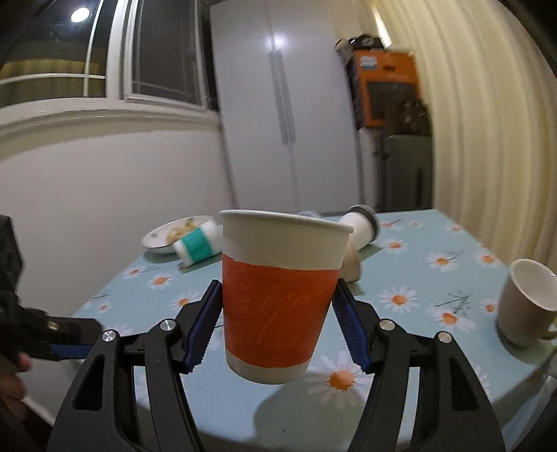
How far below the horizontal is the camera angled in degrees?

21

